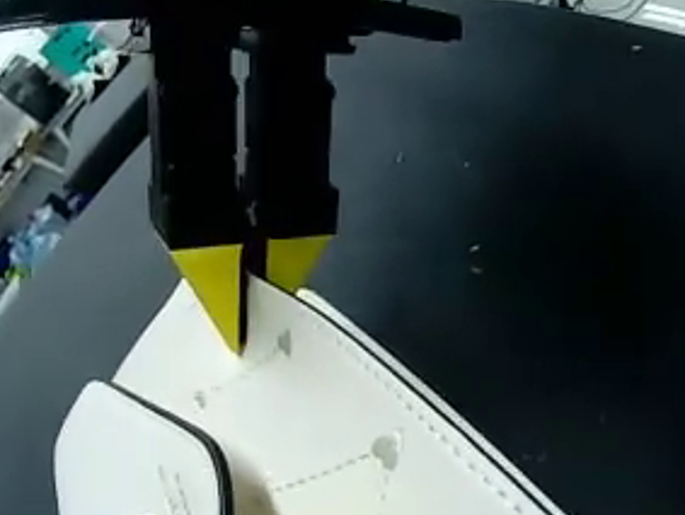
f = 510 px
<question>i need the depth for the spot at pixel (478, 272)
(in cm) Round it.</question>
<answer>Somewhere near 18 centimeters.</answer>
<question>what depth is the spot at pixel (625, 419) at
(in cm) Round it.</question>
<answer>I'd say 12 centimeters.</answer>
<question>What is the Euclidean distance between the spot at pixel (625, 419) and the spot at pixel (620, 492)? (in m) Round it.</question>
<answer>I'd say 0.02 meters.</answer>
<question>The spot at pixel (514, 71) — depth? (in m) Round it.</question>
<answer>About 0.24 meters from the camera.</answer>
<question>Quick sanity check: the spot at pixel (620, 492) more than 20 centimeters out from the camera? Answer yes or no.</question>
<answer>No</answer>
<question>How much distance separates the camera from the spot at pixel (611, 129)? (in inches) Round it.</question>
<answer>Close to 7 inches.</answer>
